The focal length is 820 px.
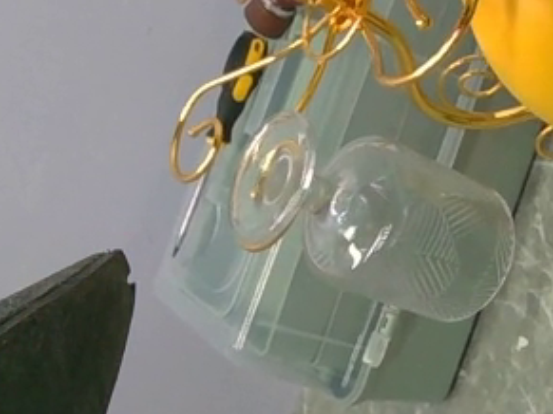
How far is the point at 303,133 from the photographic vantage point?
321mm

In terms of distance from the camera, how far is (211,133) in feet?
2.309

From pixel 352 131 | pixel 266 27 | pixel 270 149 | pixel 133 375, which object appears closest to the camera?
pixel 270 149

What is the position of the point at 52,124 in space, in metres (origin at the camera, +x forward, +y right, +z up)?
(0.740, -0.189, 0.072)

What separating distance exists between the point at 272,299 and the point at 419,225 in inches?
10.84

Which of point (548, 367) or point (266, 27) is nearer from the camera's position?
point (548, 367)

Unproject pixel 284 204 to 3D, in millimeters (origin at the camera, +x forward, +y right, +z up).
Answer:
(327, 4, 1)

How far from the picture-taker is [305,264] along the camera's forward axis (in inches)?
23.69

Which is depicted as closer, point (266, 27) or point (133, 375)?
point (266, 27)

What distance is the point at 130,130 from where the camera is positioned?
766 millimetres

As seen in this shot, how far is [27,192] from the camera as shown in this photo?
29.29 inches

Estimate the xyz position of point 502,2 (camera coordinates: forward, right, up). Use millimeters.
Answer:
(302, 87, 78)

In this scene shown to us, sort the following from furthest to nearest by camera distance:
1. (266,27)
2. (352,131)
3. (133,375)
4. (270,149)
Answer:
(133,375) → (266,27) → (352,131) → (270,149)

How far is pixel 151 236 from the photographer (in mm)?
795

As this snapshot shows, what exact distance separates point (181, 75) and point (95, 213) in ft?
0.484

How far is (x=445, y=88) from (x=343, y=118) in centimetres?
8.8

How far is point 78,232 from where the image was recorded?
768 millimetres

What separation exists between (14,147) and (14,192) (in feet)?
0.129

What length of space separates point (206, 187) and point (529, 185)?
275 millimetres

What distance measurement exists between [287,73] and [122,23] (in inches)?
7.05

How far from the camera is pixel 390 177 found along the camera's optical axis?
13.15 inches

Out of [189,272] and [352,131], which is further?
[189,272]

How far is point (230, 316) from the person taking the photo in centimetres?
61.3
